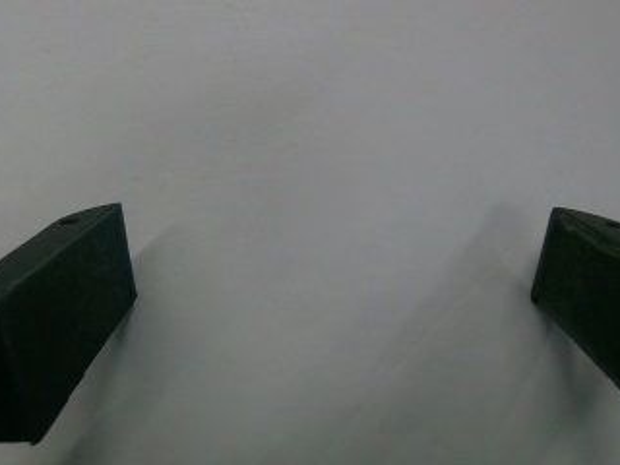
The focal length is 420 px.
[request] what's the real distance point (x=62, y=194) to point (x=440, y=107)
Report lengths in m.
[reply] 0.106 m
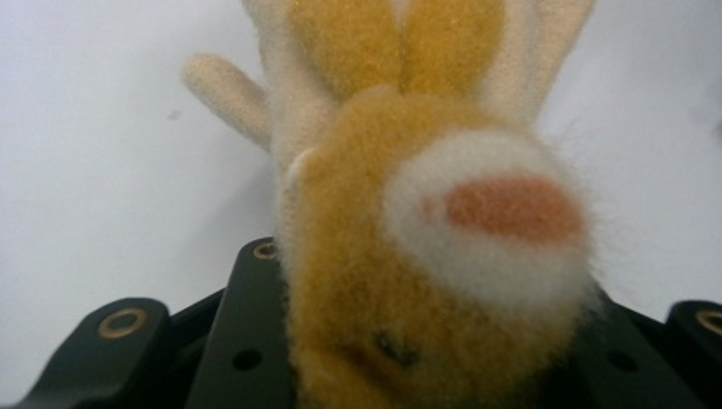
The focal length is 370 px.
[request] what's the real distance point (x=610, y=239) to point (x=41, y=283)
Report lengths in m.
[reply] 0.236 m
